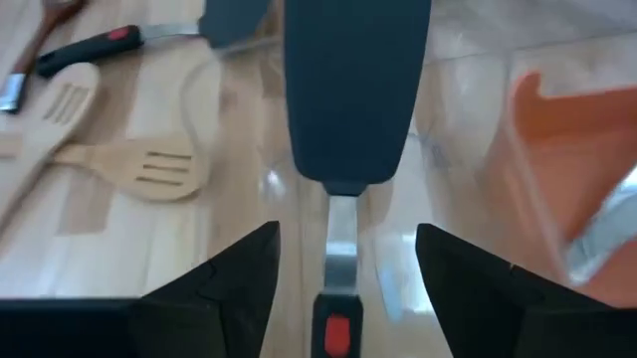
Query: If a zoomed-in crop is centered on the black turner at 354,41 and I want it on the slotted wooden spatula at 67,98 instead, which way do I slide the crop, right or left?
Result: left
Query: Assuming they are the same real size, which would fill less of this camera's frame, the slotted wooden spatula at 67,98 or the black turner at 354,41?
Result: the slotted wooden spatula
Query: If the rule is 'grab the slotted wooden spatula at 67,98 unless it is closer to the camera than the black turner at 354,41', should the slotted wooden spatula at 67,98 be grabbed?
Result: yes
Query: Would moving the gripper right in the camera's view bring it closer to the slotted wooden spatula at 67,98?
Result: no
